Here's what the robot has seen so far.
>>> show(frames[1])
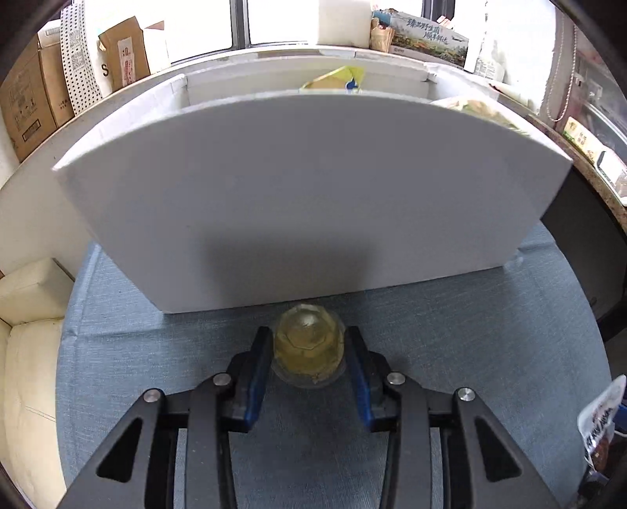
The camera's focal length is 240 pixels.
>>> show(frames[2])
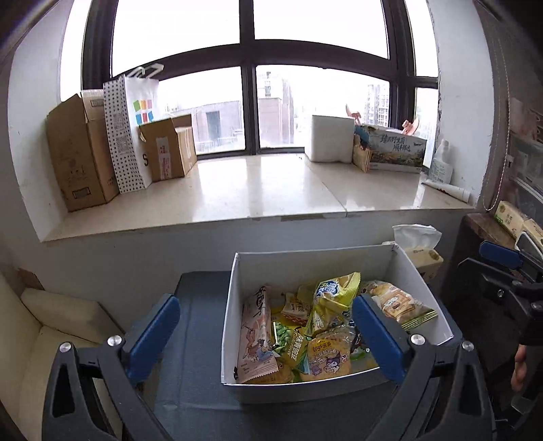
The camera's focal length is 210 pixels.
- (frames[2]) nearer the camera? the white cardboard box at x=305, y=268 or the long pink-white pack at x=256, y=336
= long pink-white pack
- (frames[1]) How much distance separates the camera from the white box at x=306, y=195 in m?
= 0.086
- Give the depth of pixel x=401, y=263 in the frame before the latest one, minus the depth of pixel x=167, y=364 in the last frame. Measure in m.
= -0.139
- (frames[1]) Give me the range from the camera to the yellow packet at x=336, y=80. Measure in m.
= 0.138
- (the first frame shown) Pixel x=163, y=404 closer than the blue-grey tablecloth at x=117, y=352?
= yes
